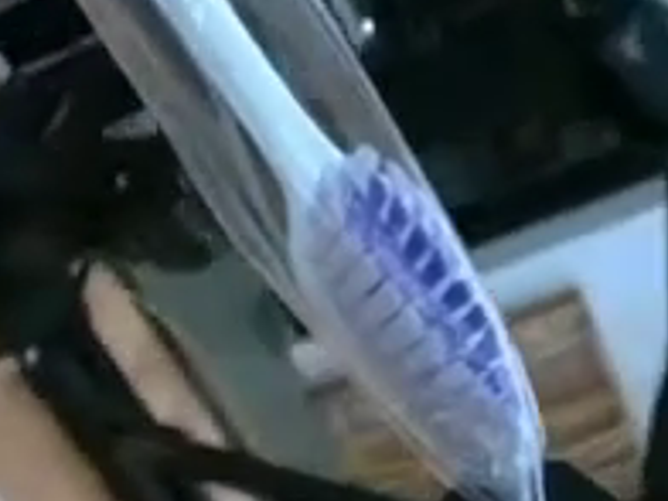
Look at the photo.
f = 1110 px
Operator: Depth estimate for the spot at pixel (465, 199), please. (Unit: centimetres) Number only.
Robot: 394.9
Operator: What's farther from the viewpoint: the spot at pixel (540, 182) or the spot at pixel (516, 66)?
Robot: spot at pixel (540, 182)
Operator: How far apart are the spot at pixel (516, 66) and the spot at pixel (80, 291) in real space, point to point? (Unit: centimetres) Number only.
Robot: 31.9
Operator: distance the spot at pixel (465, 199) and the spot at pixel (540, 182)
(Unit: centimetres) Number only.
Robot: 27.3
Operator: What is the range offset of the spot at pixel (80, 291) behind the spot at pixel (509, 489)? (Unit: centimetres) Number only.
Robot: 63.6
